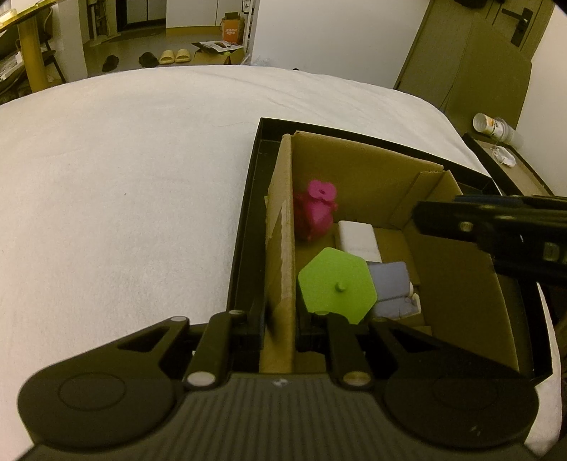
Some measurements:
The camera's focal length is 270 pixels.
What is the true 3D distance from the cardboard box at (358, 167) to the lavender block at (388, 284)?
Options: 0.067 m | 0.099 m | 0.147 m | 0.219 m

0.099 m

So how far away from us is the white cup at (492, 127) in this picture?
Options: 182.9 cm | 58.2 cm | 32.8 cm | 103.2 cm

58.2 cm

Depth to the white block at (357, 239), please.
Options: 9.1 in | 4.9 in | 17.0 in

9.1 in

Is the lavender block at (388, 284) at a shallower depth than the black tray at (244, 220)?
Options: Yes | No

Yes

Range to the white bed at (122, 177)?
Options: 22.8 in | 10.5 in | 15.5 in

10.5 in

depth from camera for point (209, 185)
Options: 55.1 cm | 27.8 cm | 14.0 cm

27.8 cm

